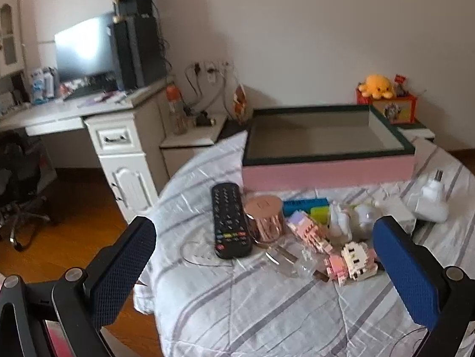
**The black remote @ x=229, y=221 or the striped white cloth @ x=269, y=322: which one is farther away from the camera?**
The black remote

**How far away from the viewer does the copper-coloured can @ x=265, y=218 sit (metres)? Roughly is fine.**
Around 0.28 metres

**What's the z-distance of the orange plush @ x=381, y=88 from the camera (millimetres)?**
Around 1271 millimetres

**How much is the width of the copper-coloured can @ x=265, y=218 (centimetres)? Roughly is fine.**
Around 4 centimetres

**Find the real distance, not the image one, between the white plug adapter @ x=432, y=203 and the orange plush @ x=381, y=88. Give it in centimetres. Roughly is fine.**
Around 114 centimetres

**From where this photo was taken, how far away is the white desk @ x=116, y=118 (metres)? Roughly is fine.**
Around 1.02 metres

